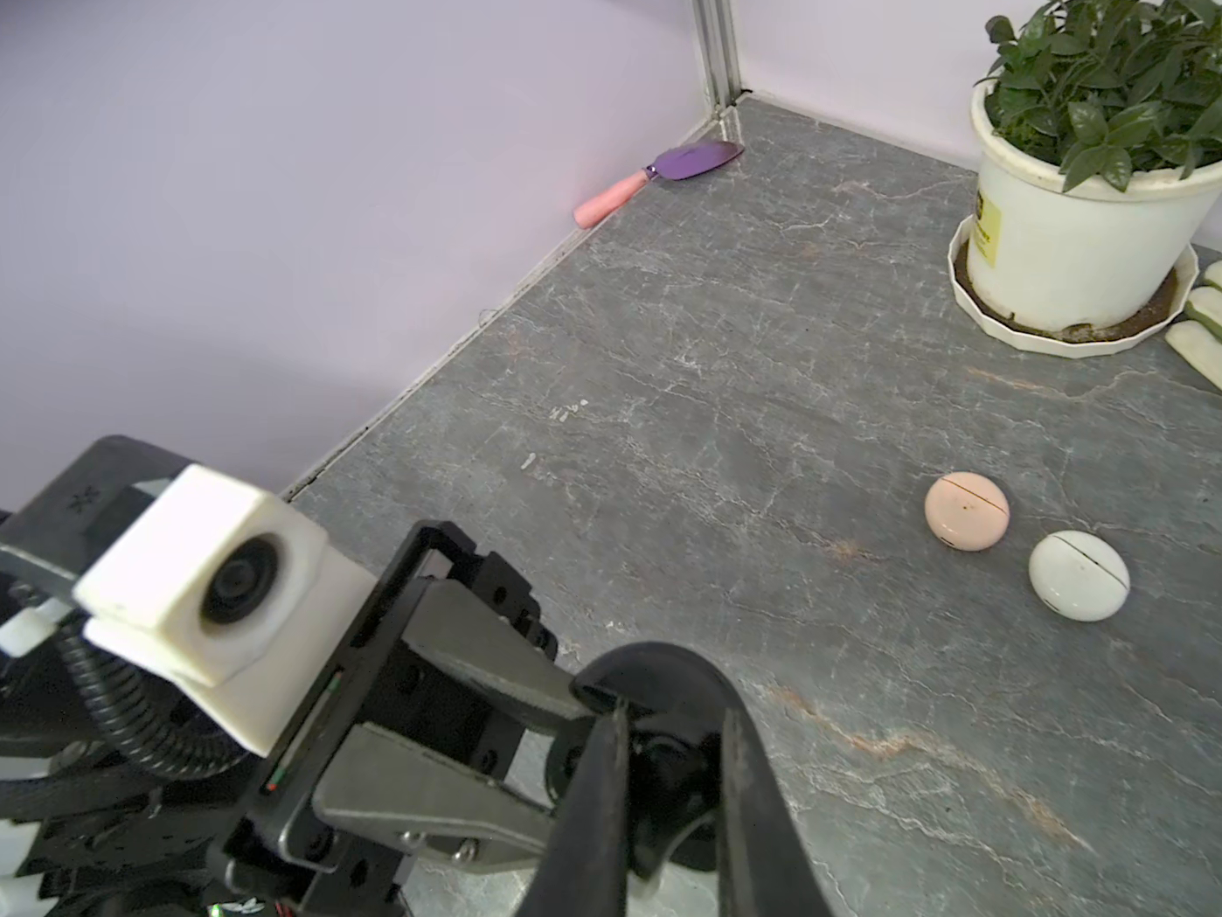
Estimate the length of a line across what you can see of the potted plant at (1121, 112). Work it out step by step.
Actual span ≈ 14.3 cm
Endpoints: (1022, 26), (1217, 196)
Span in the image = √((1217 − 1022)² + (196 − 26)²) = 259 px
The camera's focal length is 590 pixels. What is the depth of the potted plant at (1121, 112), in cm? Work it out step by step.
Distance from the camera = focal length × actual span ÷ span in the image = 590 × 14.3 ÷ 259 = 32.6 cm
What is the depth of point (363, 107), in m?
0.50
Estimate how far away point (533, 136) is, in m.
0.62
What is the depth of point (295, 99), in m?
0.47
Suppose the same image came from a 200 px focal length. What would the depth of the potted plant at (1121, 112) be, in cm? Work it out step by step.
Distance from the camera = focal length × actual span ÷ span in the image = 200 × 14.3 ÷ 259 = 11.0 cm
